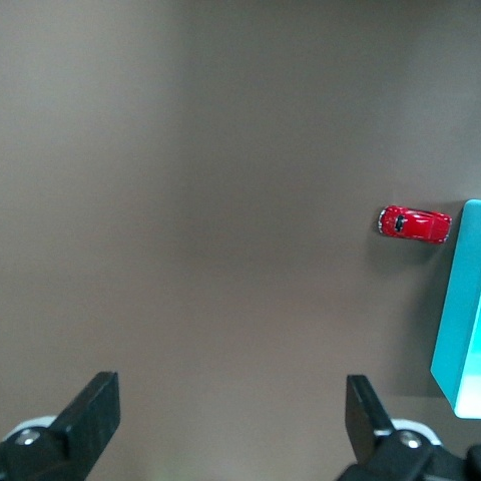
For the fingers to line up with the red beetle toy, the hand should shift 0.204 metres to the right.
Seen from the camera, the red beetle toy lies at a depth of 0.514 metres.
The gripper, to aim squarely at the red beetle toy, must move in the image up.
